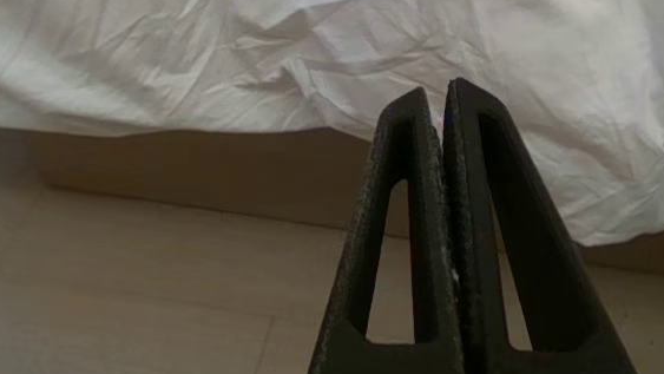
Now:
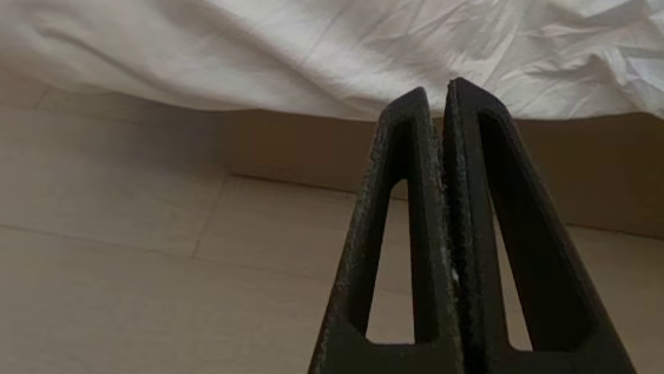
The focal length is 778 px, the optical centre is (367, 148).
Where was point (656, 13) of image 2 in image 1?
[317, 25]
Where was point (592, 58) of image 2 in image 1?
[283, 71]
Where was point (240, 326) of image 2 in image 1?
[26, 341]
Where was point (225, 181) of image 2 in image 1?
[41, 193]
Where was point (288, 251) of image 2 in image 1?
[89, 265]
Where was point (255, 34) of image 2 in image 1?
out of view
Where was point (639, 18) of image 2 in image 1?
[308, 30]
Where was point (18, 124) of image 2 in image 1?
out of view
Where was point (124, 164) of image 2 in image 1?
out of view
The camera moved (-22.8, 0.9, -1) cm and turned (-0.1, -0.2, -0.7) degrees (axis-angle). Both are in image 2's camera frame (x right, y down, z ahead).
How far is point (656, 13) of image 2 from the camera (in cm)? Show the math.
In image 1: (317, 25)
Lens distortion: small
Corrected for the turn = (317, 25) rotated by (0.1, 0.2, 0.7) degrees = (321, 23)
Shift in x = 321 - 656 = -335 px
Pixels from centre = 321 - 367 = -46 px
Depth = (focal length * move right - pixels from centre * move ahead) / shift = (778 * (-22.8) - (-46) * (-1)) / (-335) = (-17738.4 - 46) / (-335) = -17784.4 / (-335) = 53.1 cm
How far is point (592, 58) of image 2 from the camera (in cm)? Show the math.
In image 1: (283, 71)
Lens distortion: small
Corrected for the turn = (283, 71) rotated by (0.1, 0.2, 0.7) degrees = (287, 69)
Shift in x = 287 - 592 = -305 px
Pixels from centre = 287 - 367 = -80 px
Depth = (focal length * move right - pixels from centre * move ahead) / shift = (778 * (-22.8) - (-80) * (-1)) / (-305) = (-17738.4 - 80) / (-305) = -17818.4 / (-305) = 58.4 cm
